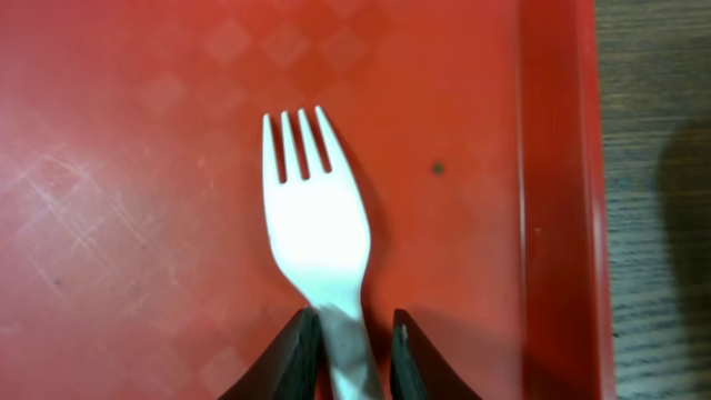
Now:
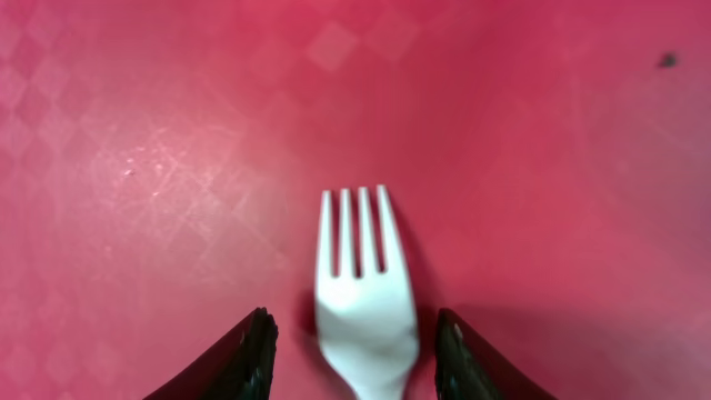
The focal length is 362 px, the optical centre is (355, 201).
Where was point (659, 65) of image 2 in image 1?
[432, 169]
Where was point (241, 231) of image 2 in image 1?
[15, 259]
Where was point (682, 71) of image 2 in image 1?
[451, 180]
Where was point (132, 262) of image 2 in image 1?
out of view
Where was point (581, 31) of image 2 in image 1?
[381, 130]
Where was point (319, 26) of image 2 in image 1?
[156, 71]
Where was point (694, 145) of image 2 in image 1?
[453, 241]
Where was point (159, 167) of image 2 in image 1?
out of view
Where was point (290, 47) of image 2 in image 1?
[122, 83]
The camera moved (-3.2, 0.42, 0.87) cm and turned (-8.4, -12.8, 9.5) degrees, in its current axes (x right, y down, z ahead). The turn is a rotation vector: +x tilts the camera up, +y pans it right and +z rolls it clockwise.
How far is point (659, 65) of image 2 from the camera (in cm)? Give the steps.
Same point in image 1: (432, 169)
Lens distortion: small
With the camera's turn undone = (432, 169) rotated by (8.4, 12.8, -9.5) degrees = (514, 89)
Disparity in x = 514 − 659 = -145 px
Pixels from centre = 514 − 355 = 159 px
Depth = (focal length × move right − pixels from centre × move ahead) / disparity = (362 × (-3.2) − 159 × 0.87) / (-145) = (-1158.4 − 138.33) / (-145) = -1296.73 / (-145) = 8.9 cm
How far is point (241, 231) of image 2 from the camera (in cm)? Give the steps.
Same point in image 1: (15, 259)
Lens distortion: small
With the camera's turn undone = (15, 259) rotated by (8.4, 12.8, -9.5) degrees = (154, 241)
Disparity in x = 154 − 241 = -87 px
Pixels from centre = 154 − 355 = -201 px
Depth = (focal length × move right − pixels from centre × move ahead) / disparity = (362 × (-3.2) − (-201) × 0.87) / (-87) = (-1158.4 − (-174.87)) / (-87) = -983.53 / (-87) = 11.3 cm
